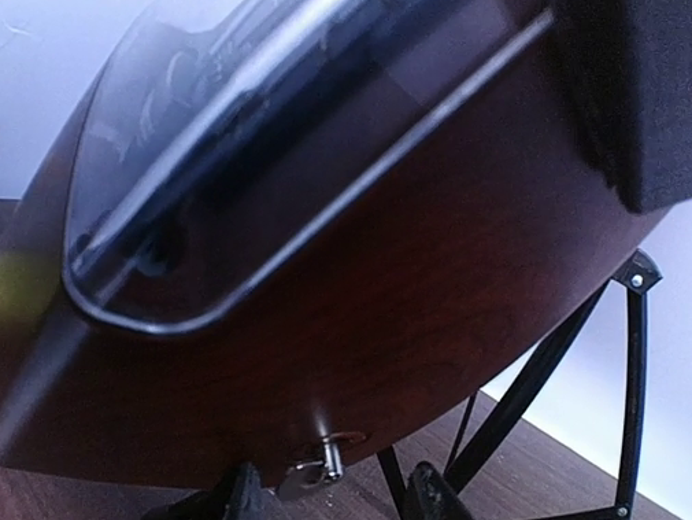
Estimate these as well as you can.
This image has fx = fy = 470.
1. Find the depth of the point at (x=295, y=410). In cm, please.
7.1
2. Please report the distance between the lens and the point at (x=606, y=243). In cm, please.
6.3
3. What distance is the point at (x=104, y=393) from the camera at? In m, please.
0.053
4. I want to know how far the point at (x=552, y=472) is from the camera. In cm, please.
51.4
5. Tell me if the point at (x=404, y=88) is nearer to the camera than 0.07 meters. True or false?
true
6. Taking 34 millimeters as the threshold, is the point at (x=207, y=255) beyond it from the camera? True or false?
true
